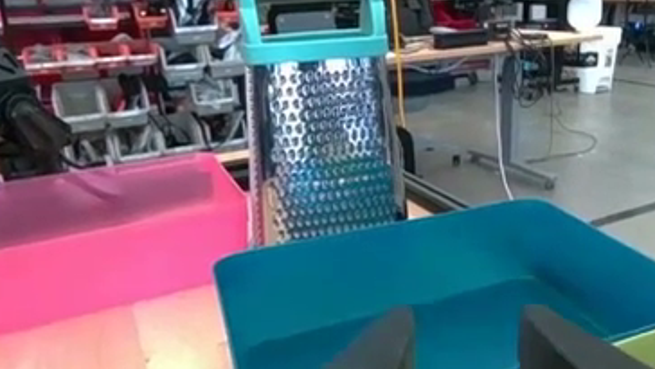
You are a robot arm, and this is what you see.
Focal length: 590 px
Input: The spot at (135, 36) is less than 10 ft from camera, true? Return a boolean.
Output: True
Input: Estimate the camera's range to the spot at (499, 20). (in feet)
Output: 10.2 ft.
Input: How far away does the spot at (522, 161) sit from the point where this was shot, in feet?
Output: 10.9 ft.
